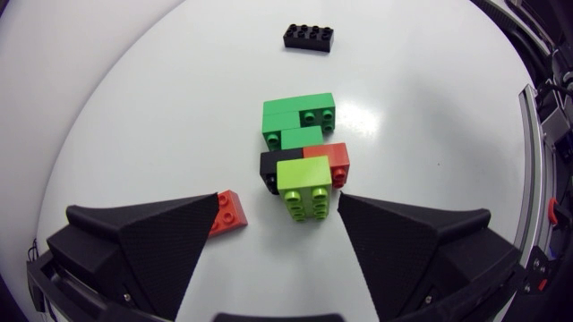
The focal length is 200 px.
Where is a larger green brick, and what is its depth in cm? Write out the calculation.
Location: (303, 173)
Endpoints: (279, 192), (330, 186)
Apparent span = sqrt((330 - 279)^2 + (192 - 186)^2) = 51 px
True span ≈ 3.0 cm
Depth = focal length * true span / apparent span = 200 * 3.0 / 51 = 11.8 cm
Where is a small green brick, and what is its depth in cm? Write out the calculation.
Location: (305, 137)
Endpoints: (280, 140), (322, 135)
Apparent span = sqrt((322 - 280)^2 + (140 - 135)^2) = 42 px
True span ≈ 3.2 cm
Depth = focal length * true span / apparent span = 200 * 3.2 / 42 = 15.2 cm
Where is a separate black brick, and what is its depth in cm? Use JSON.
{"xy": [303, 37], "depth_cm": 23.5}
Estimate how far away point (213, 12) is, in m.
0.365
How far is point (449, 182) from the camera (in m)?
0.145
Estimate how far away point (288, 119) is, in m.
0.167
